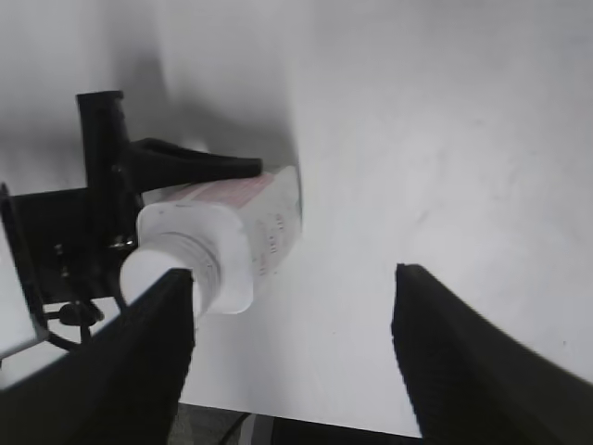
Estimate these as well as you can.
### Which sits further from the lens, the spot at pixel <570, 389> or the spot at pixel <39, 70>?
spot at pixel <39, 70>

### From where this photo was taken, how far away is the spot at pixel <72, 36>? Use mm.
296

### nearer the camera? the spot at pixel <190, 97> or the spot at pixel <477, 431>
spot at pixel <477, 431>

### Tell me how far into the scene the spot at pixel <214, 388> sits, measured from the camera. Use mm.
380

### Check whether the distance from the camera to the spot at pixel <338, 90> is below 110 millimeters. Reply YES or NO.
NO.

### Say how far the spot at pixel <39, 70> is from the spot at pixel <190, 97>. Use mm.
114

